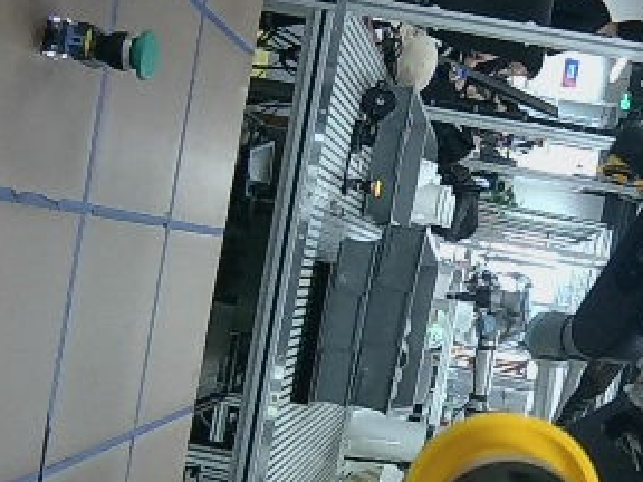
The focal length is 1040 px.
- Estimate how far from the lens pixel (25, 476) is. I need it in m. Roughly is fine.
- 0.92m
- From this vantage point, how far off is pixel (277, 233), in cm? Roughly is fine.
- 199cm
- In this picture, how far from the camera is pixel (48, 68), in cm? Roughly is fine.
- 84cm
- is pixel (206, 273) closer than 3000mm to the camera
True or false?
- true
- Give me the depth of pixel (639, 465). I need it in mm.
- 254mm
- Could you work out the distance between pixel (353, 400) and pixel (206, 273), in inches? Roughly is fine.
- 36in
